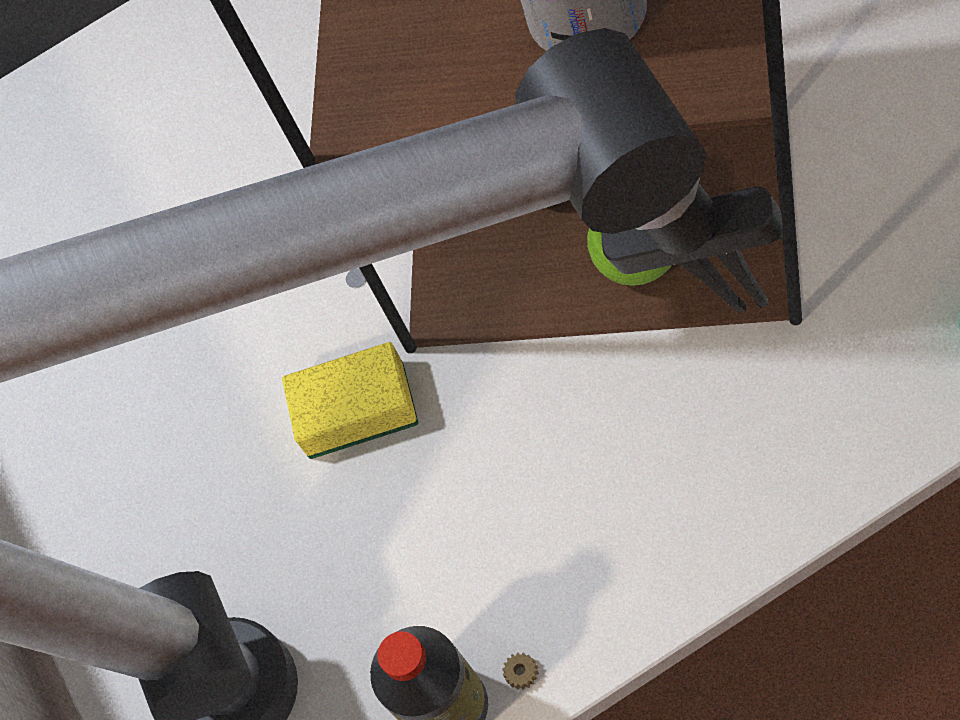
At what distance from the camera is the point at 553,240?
4.463 feet

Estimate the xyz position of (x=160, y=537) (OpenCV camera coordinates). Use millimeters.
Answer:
(-255, 142, 1324)

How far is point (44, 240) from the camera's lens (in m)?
1.476

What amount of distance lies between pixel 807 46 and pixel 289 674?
673 mm

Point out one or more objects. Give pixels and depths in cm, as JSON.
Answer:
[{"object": "bottle", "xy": [426, 678], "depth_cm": 110.5}, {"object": "coin", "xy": [355, 278], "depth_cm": 138.9}]

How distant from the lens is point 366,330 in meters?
1.368

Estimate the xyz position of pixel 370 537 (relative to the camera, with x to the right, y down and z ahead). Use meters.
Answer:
(-0.085, 0.138, 1.286)

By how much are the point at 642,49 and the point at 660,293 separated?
0.279m

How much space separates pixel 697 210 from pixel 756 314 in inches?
14.49

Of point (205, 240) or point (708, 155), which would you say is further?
point (708, 155)

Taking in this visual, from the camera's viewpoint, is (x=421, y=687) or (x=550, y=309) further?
(x=550, y=309)

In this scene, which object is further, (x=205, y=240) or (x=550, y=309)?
(x=550, y=309)

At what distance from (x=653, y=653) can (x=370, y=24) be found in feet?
1.611

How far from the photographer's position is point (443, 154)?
0.817 metres

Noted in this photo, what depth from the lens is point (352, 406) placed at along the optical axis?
1.295 meters

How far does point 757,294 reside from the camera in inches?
42.62

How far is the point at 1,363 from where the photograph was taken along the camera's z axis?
75.9 cm

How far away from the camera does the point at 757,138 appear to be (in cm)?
136.3
